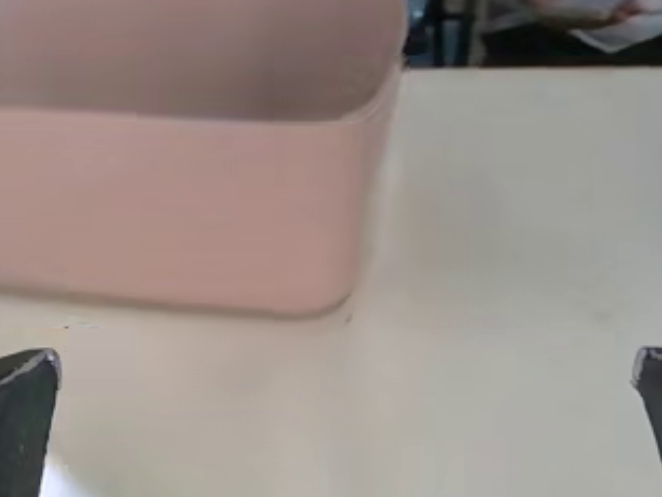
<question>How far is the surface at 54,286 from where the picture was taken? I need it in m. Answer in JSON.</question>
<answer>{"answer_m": 0.361}</answer>
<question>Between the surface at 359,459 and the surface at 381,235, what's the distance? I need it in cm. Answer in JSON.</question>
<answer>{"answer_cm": 13.7}</answer>
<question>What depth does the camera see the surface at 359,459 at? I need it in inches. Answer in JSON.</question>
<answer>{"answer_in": 11.5}</answer>
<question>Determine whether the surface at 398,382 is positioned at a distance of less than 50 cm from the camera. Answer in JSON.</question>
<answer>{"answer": true}</answer>
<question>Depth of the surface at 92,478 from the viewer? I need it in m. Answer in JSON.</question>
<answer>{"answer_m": 0.283}</answer>
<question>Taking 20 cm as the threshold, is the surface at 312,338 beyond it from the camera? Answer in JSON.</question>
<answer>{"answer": true}</answer>
